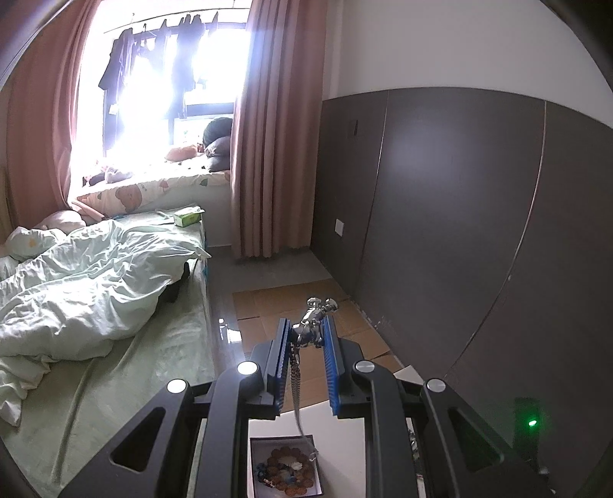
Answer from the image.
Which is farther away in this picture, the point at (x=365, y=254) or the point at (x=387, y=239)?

the point at (x=365, y=254)

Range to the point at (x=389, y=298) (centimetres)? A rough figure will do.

110 cm

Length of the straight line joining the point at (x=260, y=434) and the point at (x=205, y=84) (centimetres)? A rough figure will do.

269 cm

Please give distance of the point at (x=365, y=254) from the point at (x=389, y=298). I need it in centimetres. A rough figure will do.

28 cm

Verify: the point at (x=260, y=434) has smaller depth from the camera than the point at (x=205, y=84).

yes

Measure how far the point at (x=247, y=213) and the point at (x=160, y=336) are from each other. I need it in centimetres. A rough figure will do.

112 cm

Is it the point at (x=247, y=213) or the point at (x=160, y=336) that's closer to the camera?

the point at (x=160, y=336)

